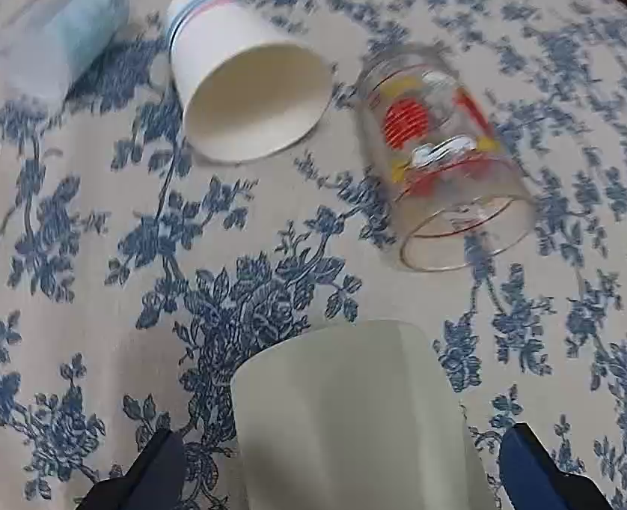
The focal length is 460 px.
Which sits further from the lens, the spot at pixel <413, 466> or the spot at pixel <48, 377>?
The spot at pixel <48, 377>

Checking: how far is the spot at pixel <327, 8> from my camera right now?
0.298 m

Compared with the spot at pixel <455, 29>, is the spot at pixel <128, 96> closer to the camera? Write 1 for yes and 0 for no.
1

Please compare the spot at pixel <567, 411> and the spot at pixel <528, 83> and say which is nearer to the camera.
The spot at pixel <567, 411>

